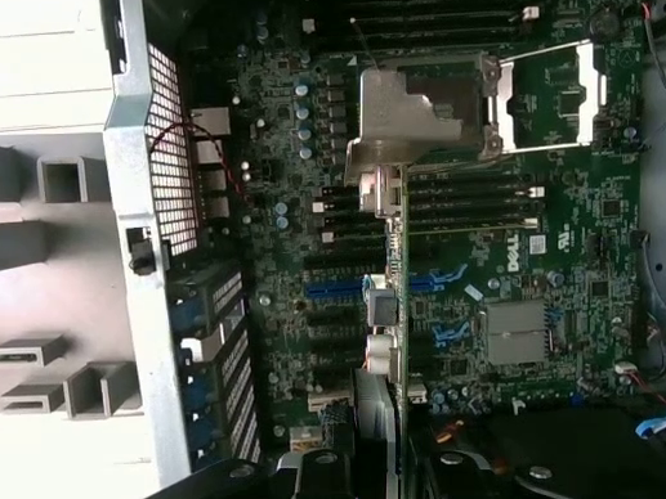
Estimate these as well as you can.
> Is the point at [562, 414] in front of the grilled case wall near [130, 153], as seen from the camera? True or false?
False.
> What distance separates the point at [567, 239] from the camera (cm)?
The point at [567, 239] sits about 35.9 centimetres away.
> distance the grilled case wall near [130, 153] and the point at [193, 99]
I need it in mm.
roughly 147 millimetres
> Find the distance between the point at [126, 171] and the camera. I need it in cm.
The depth is 20.7 centimetres.
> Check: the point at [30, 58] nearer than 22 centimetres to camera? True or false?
False.
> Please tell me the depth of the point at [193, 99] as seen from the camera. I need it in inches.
Around 13.4 inches.
